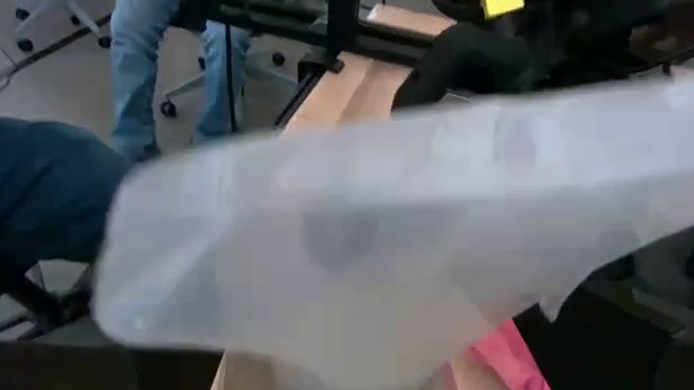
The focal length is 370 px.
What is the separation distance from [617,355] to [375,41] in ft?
1.84

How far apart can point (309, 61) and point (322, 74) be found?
1.25 inches

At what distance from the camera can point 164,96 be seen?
1686 millimetres

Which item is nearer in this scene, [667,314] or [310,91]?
[667,314]

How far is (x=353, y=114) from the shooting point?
18.10 inches

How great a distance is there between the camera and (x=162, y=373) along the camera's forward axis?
64 mm

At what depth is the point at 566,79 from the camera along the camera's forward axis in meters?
0.19

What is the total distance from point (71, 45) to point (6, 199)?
81.27 inches

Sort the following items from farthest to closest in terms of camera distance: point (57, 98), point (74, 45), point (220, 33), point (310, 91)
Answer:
point (74, 45), point (57, 98), point (220, 33), point (310, 91)

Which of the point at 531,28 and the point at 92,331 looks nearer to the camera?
the point at 92,331

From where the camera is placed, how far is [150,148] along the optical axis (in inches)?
55.21

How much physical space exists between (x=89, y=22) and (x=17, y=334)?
6.412 feet

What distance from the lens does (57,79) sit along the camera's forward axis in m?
1.81

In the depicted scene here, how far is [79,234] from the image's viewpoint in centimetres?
53.9

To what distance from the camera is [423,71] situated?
16.9 cm

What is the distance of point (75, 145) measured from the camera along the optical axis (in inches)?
21.55

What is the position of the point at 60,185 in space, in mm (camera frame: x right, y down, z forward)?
(-413, -13, 518)

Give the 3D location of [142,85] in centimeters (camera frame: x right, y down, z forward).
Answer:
(-71.1, -38.2, 126.2)

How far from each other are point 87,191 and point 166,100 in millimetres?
1305

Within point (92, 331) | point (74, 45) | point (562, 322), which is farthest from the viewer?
point (74, 45)

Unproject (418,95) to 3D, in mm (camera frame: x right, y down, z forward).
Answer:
(33, -46, 172)

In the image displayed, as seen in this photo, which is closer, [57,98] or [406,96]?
[406,96]

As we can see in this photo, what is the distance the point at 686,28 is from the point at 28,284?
45.47 inches
